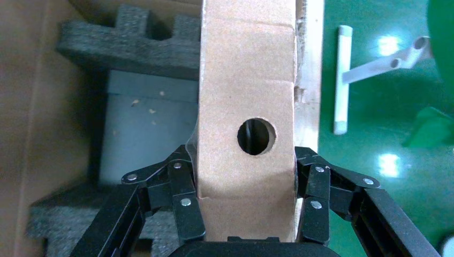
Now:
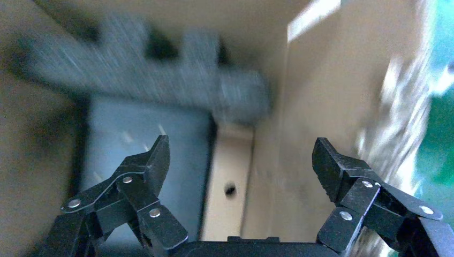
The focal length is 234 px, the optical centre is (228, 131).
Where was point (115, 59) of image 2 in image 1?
[126, 38]
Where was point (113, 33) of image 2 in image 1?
[124, 21]
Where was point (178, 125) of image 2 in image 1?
[174, 91]
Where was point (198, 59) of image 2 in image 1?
[185, 37]
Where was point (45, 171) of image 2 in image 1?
[79, 124]
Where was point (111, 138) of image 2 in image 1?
[124, 103]
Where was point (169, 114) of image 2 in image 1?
[167, 83]
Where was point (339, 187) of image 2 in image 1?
on the gripper
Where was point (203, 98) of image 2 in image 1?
[189, 66]
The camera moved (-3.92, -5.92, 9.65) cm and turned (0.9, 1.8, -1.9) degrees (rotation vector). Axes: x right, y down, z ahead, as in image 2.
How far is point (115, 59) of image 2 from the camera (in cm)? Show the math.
In image 1: (126, 38)
Lens distortion: small
Without the rotation = (126, 38) rotated by (-0.9, -1.8, 1.9) degrees = (121, 37)
Parallax in y = 37 − 59 = -22 px
Pixels from centre = 37 − 131 = -94 px
Depth = (focal length × move down − pixels from centre × move ahead) / parallax = (234 × (-5.92) − (-94) × 9.65) / (-22) = (-1385.28 − (-907.1)) / (-22) = -478.18 / (-22) = 21.7 cm
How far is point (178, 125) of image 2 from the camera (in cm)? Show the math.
In image 1: (174, 91)
Lens distortion: small
Without the rotation = (174, 91) rotated by (-0.9, -1.8, 1.9) degrees = (168, 93)
Parallax in y = 93 − 125 = -32 px
Pixels from centre = 93 − 131 = -38 px
Depth = (focal length × move down − pixels from centre × move ahead) / parallax = (234 × (-5.92) − (-38) × 9.65) / (-32) = (-1385.28 − (-366.7)) / (-32) = -1018.58 / (-32) = 31.8 cm
